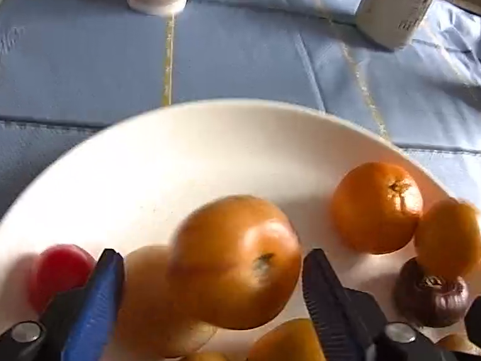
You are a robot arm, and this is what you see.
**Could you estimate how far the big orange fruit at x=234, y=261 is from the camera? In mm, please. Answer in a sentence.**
The big orange fruit at x=234, y=261 is at a depth of 105 mm.

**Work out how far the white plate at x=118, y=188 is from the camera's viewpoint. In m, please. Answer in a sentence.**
From the lens, the white plate at x=118, y=188 is about 0.171 m away.

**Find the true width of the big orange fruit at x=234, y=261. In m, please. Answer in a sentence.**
In reality, the big orange fruit at x=234, y=261 is 0.040 m wide.

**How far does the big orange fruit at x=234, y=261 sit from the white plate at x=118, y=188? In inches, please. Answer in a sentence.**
In the real scene, the white plate at x=118, y=188 and the big orange fruit at x=234, y=261 are separated by 3.3 in, point to point.

